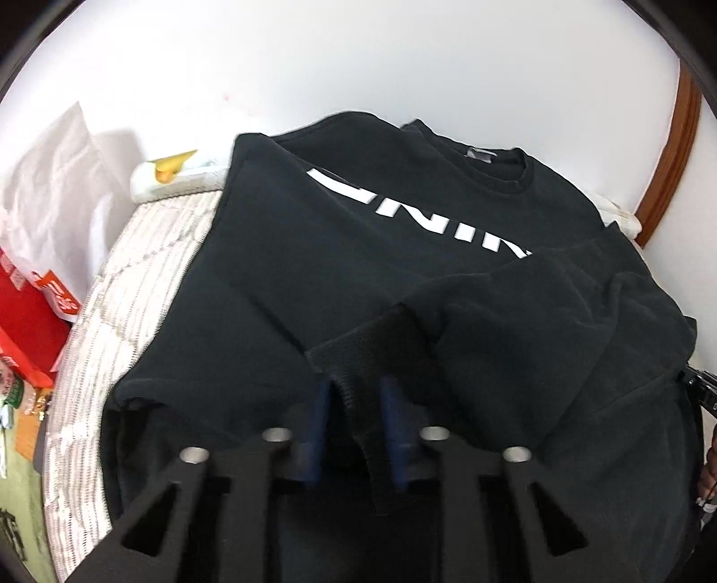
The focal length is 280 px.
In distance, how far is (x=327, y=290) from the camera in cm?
16.2

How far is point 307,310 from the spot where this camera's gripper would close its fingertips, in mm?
51

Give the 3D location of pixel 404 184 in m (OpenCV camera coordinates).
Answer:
(0.046, -0.117, 0.231)

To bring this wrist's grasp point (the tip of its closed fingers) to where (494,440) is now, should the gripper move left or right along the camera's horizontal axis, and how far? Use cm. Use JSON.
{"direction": "right", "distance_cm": 7.3}

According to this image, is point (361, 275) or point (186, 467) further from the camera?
point (361, 275)

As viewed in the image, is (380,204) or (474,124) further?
(474,124)

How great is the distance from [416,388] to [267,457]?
0.269ft

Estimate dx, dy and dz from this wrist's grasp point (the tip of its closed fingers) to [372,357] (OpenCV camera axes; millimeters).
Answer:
(9, -12, 4)

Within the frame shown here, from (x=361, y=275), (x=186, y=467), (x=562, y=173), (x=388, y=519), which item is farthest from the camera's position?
(x=562, y=173)

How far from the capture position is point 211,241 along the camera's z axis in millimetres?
166

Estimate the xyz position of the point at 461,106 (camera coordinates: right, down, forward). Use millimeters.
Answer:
(133, -256, 255)

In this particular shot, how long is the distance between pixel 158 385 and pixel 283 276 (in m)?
0.098

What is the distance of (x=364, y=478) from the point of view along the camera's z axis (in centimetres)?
10.8

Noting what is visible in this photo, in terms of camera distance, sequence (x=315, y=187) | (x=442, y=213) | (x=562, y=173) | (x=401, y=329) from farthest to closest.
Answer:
(x=562, y=173) > (x=442, y=213) > (x=315, y=187) > (x=401, y=329)

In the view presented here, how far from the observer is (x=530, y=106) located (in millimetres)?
242

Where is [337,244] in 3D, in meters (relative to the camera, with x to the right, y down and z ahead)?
(-0.012, -0.044, 0.177)

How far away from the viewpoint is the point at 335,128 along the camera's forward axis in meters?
0.230

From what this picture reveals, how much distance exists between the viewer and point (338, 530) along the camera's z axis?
91 mm

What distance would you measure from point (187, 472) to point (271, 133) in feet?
1.091

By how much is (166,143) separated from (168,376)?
0.306 metres

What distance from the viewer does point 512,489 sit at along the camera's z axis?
0.053 metres

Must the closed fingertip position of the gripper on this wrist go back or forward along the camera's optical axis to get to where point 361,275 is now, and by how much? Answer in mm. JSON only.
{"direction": "forward", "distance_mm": 39}

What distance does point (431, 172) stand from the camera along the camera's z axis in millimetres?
242

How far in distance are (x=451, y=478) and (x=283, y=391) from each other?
0.297ft

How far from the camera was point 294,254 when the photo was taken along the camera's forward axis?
17.0cm

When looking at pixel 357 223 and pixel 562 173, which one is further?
pixel 562 173
